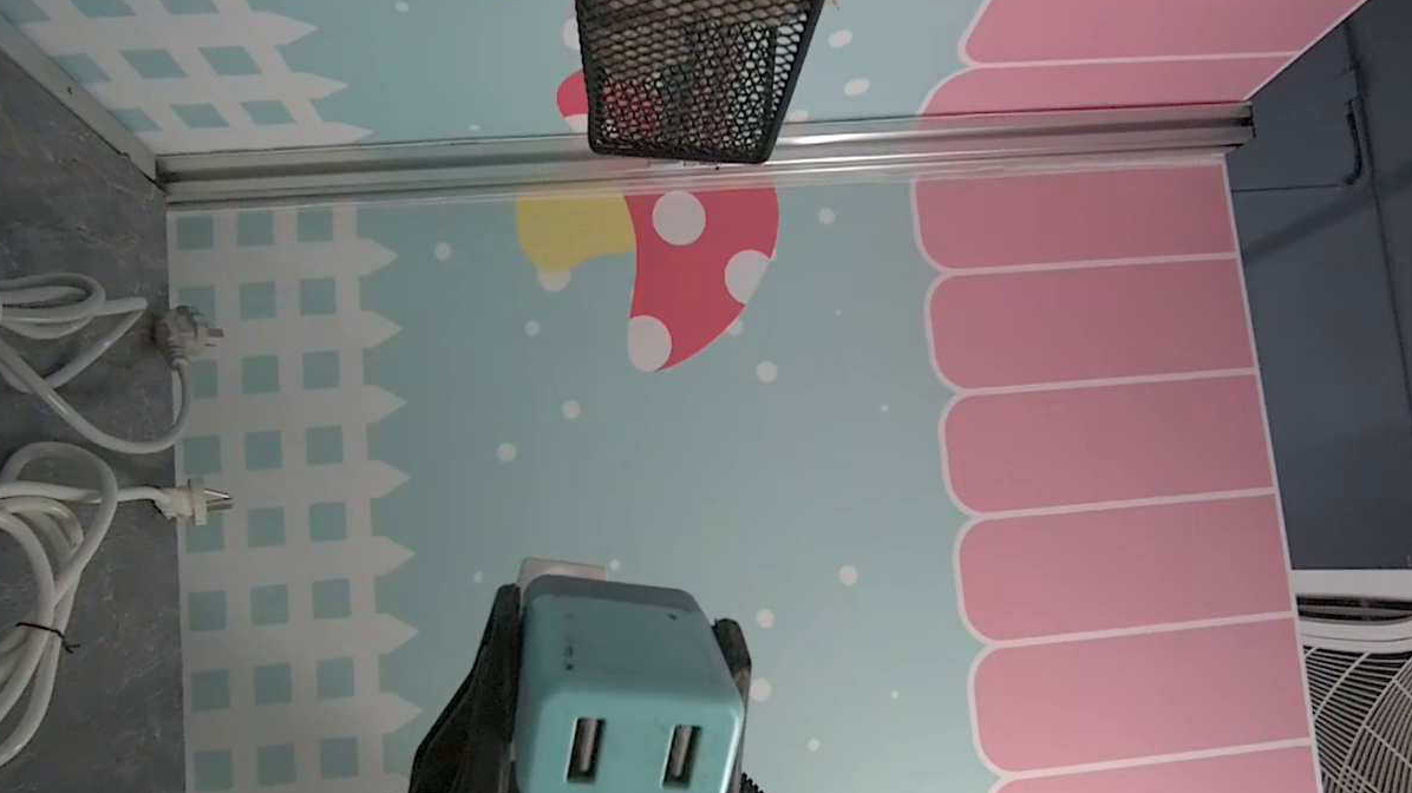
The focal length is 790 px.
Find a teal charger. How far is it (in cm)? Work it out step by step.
Position in the image: (629, 713)
Endpoints: (518, 692), (746, 711)
Span in pixels = √((746 − 518)² + (711 − 692)²) = 229 px
Actual span ≈ 4.3 cm
Distance from the camera = focal length × actual span / span in pixels = 790 × 4.3 / 229 = 14.8 cm
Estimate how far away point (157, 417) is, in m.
0.572
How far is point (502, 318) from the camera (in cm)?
68.6
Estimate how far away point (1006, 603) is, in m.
0.686
